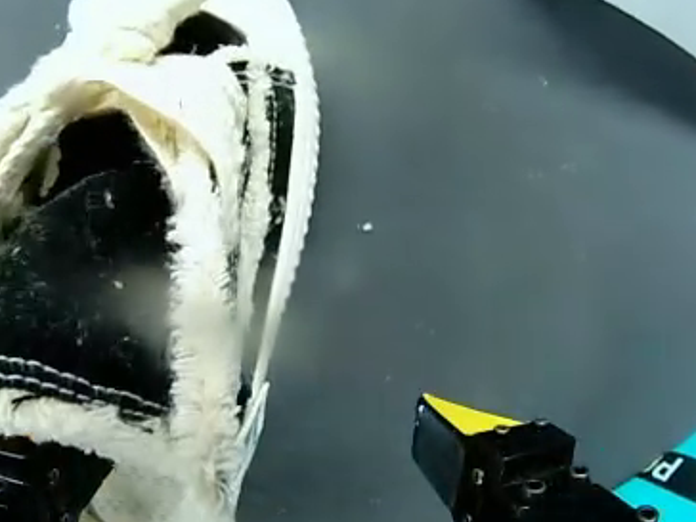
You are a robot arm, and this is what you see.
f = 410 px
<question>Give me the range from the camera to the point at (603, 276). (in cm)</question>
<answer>The point at (603, 276) appears at a camera distance of 19.9 cm.</answer>
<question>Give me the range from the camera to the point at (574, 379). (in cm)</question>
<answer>The point at (574, 379) appears at a camera distance of 19.6 cm.</answer>
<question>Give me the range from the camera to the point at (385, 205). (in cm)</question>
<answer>The point at (385, 205) appears at a camera distance of 16.8 cm.</answer>
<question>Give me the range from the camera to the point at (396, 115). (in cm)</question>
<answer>The point at (396, 115) appears at a camera distance of 16.9 cm.</answer>
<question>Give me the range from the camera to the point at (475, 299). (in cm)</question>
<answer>The point at (475, 299) appears at a camera distance of 17.8 cm.</answer>
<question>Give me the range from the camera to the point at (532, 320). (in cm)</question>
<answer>The point at (532, 320) appears at a camera distance of 18.7 cm.</answer>
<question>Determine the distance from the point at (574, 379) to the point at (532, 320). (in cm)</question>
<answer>A string stretched from the point at (574, 379) to the point at (532, 320) would measure 5.3 cm.</answer>
